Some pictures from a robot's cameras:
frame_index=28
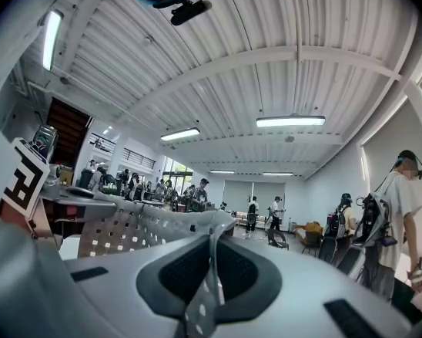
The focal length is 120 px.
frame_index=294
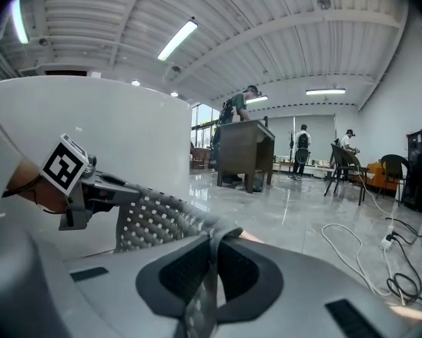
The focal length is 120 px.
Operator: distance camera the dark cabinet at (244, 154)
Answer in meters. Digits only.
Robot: 1.2
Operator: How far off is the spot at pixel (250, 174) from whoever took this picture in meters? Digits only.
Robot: 1.1
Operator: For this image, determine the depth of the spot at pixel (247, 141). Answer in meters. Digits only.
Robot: 1.2
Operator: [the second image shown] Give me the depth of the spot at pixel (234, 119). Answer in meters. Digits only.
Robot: 1.3
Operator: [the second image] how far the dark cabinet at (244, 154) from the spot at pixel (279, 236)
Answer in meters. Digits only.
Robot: 0.9
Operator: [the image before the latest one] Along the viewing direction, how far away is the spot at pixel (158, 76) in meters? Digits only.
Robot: 1.5
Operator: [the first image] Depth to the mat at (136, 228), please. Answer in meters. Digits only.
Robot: 0.2
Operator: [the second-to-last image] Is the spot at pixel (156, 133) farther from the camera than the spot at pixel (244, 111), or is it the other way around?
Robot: spot at pixel (156, 133)
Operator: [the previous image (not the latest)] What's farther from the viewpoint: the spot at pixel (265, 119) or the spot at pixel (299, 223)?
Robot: spot at pixel (299, 223)
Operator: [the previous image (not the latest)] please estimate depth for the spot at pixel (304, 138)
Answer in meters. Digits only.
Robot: 2.2
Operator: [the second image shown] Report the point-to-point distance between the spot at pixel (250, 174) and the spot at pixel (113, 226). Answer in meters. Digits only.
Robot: 1.1
